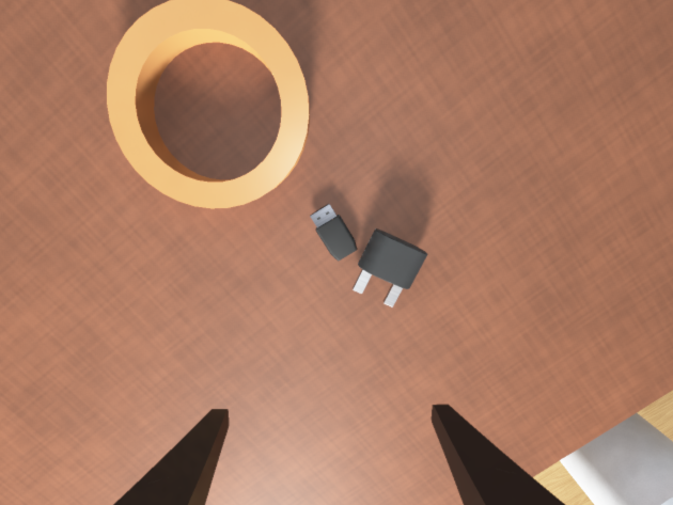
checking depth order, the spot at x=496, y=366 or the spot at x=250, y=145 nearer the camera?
the spot at x=250, y=145
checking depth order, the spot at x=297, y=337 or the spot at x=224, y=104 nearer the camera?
the spot at x=224, y=104
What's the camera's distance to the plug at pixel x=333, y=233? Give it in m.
0.242 m
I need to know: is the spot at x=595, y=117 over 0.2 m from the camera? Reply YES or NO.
YES
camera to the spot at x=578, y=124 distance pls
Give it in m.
0.241 m
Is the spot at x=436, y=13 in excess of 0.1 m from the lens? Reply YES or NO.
YES
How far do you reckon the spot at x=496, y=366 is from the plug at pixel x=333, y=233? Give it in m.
0.152 m
